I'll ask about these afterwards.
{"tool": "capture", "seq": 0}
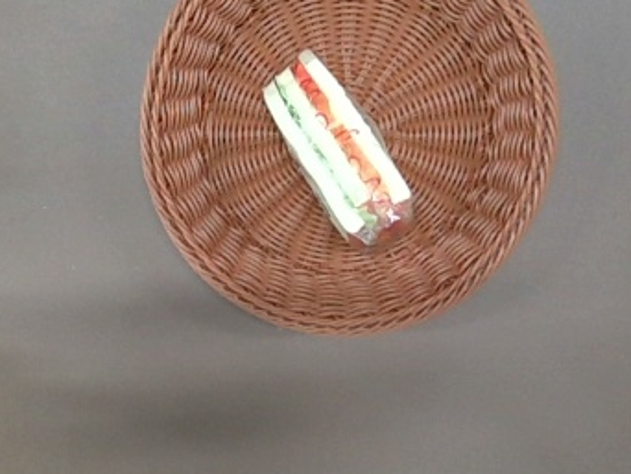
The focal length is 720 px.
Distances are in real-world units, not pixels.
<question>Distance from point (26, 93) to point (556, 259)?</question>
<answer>17.3 inches</answer>
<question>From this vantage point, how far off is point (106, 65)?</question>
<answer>22.2 inches</answer>
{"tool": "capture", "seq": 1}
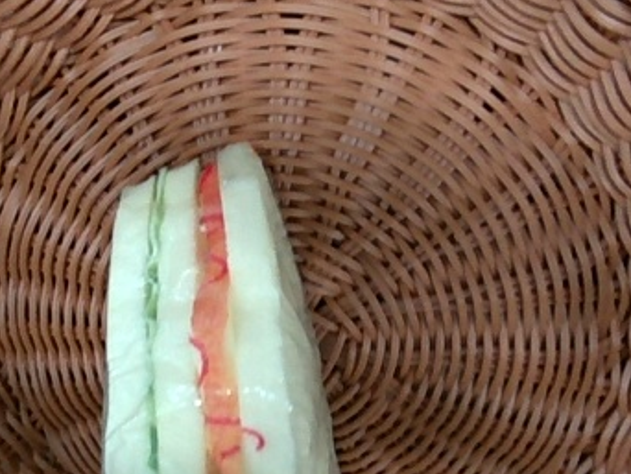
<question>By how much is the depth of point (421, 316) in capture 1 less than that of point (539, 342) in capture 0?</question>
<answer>14.2 inches</answer>
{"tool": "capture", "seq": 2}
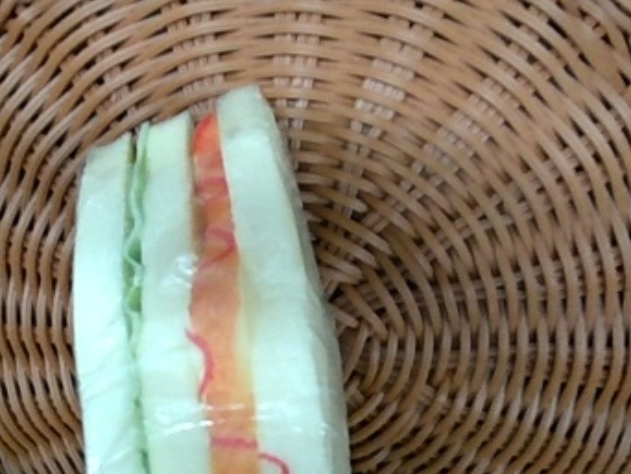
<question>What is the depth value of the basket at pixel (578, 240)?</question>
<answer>7.2 inches</answer>
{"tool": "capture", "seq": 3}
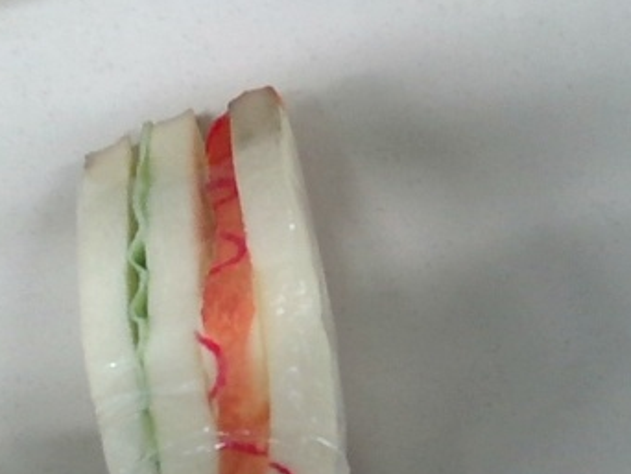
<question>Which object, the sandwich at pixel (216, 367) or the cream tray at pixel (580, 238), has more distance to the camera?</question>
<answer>the cream tray</answer>
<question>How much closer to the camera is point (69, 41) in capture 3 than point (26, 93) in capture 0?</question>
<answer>15.5 inches</answer>
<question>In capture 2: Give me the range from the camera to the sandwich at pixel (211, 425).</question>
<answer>5.0 inches</answer>
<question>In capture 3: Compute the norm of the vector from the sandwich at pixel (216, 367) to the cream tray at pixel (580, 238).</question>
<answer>4.3 inches</answer>
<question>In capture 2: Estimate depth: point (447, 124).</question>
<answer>7.2 inches</answer>
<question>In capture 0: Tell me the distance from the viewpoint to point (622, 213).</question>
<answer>22.9 inches</answer>
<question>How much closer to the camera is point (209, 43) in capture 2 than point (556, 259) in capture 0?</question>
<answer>15.8 inches</answer>
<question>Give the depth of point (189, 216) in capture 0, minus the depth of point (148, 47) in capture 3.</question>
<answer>14.3 inches</answer>
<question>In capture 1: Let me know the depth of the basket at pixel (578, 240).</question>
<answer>8.8 inches</answer>
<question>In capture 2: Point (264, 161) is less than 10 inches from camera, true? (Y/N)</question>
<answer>Y</answer>
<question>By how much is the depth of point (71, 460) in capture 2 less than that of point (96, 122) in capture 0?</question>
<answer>14.0 inches</answer>
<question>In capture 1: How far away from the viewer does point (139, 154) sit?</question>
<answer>9.1 inches</answer>
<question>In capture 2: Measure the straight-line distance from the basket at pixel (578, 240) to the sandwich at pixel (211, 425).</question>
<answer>4.2 inches</answer>
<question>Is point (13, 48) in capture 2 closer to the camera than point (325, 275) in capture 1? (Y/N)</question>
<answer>Y</answer>
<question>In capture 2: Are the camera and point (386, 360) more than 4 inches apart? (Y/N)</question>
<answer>Y</answer>
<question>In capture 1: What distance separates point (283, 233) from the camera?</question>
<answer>8.3 inches</answer>
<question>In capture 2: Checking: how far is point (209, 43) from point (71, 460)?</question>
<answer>5.2 inches</answer>
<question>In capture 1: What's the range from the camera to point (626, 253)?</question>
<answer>8.9 inches</answer>
